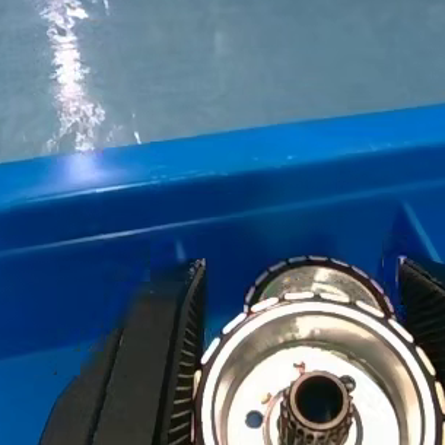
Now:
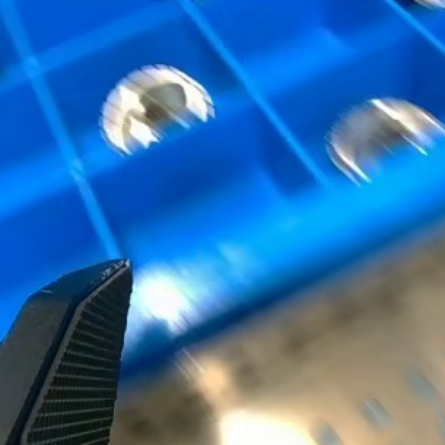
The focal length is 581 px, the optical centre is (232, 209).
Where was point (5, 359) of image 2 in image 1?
on the gripper
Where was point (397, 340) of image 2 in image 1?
out of view
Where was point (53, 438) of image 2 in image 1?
on the gripper
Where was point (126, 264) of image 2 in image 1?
on the gripper
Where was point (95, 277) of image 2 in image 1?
on the gripper
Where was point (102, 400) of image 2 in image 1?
on the gripper
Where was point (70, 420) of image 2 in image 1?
on the gripper
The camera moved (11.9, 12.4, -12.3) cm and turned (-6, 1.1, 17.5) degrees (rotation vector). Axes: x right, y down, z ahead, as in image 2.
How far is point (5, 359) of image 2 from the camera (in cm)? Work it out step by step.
In image 1: it moves with the camera, so can't triangulate
Depth ≈ 6.9 cm
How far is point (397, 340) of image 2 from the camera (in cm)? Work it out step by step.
In image 1: out of view, so can't triangulate
Depth ≈ 17.0 cm
